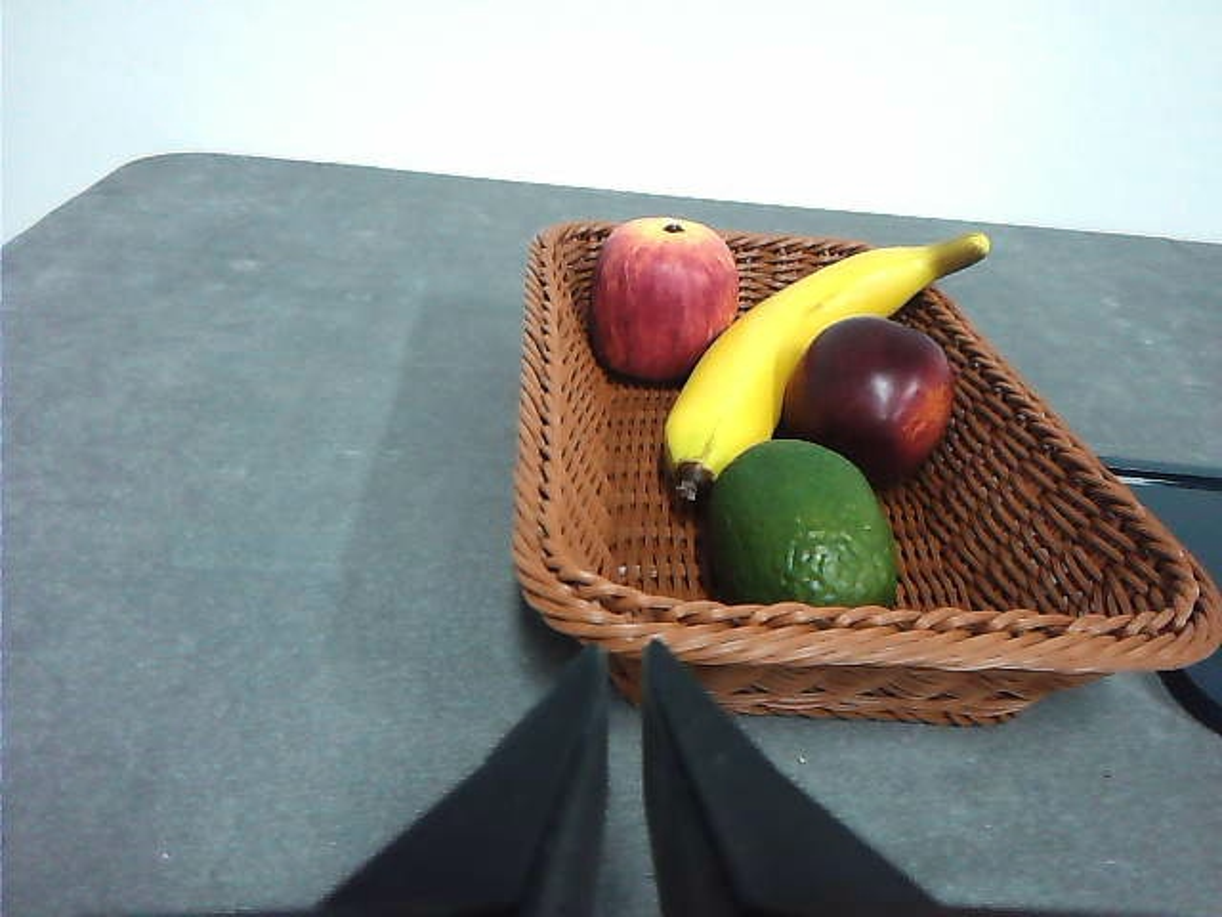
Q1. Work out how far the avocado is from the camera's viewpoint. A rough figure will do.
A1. Somewhere near 25 cm.

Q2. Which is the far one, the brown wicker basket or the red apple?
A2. The red apple is further.

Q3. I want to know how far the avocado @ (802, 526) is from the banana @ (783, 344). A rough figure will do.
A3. I get 14 cm.

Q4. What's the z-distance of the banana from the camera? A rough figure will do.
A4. 37 cm.

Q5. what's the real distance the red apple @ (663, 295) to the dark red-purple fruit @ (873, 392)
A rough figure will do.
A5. Best guess: 10 cm.

